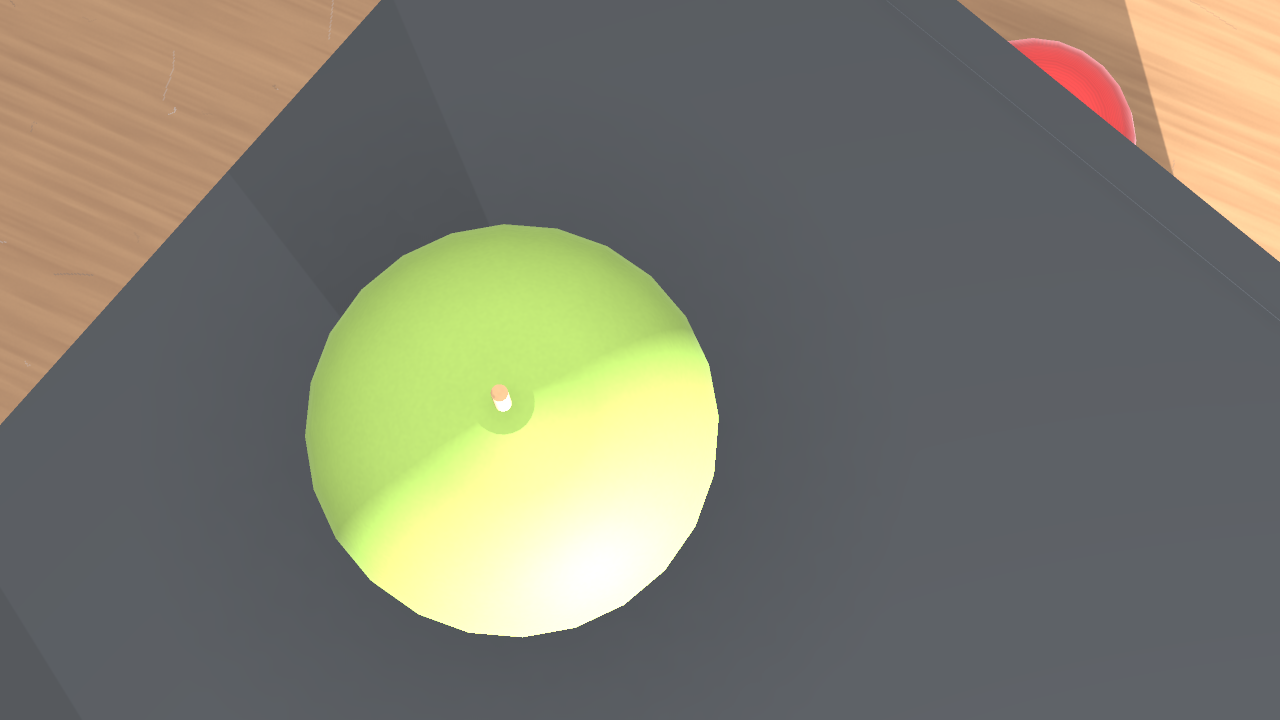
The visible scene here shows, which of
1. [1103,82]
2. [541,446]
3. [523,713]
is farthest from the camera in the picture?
[1103,82]

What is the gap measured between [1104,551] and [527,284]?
0.375 feet

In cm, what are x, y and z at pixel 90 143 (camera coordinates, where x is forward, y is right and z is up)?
(93.1, -18.3, 7.2)

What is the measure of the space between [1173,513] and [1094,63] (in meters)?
0.439

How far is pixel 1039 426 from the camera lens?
1.537 ft

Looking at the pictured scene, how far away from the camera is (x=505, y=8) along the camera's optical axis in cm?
48.0

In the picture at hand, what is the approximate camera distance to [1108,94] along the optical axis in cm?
87.7

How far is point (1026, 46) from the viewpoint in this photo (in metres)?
0.882

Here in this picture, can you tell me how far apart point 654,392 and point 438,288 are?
0.118 ft

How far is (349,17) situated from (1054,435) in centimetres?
51.4

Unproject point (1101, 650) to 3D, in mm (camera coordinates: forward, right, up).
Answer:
(462, 77, -48)

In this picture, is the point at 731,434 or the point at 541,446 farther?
the point at 731,434

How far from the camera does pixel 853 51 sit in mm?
479

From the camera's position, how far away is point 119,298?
0.473 metres

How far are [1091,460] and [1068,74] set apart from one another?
42.4 centimetres

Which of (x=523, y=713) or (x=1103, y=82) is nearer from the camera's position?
(x=523, y=713)

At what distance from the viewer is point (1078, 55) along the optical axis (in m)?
0.882

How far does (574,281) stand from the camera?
419 millimetres

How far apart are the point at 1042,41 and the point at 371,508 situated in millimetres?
515

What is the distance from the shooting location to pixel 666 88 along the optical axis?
0.478 m

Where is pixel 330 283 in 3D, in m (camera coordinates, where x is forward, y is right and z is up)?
(0.473, -0.052, 0.013)

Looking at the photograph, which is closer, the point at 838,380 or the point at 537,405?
the point at 537,405

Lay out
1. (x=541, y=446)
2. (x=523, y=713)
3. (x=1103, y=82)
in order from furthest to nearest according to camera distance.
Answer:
(x=1103, y=82) > (x=523, y=713) > (x=541, y=446)
